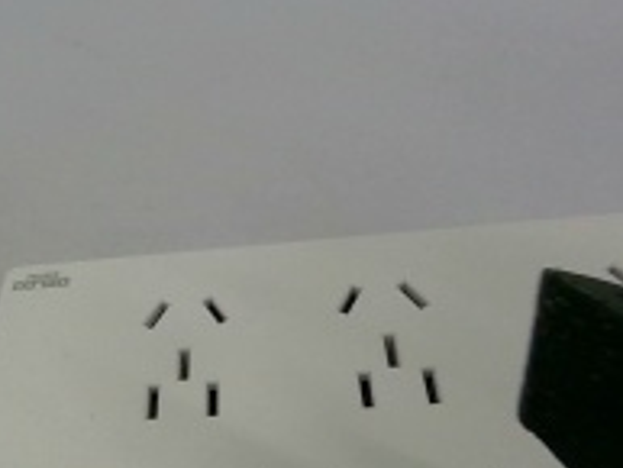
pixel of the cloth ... not found
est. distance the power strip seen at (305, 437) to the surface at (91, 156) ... 14.1cm
